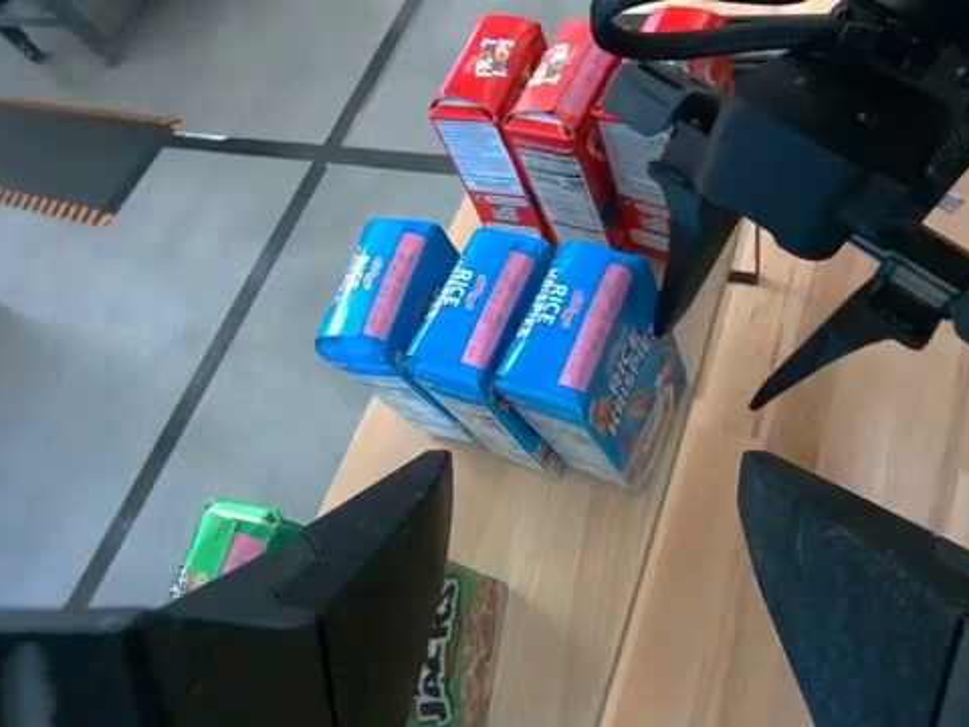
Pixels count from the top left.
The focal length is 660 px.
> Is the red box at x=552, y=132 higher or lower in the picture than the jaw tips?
Higher.
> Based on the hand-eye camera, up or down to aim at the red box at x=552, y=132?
Up.
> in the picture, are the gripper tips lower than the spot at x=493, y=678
No.
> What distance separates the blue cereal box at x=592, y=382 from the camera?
~0.250 m.
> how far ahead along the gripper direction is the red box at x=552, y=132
~0.237 m.
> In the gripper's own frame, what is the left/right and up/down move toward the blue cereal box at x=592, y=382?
0.007 m to the right and 0.035 m down.
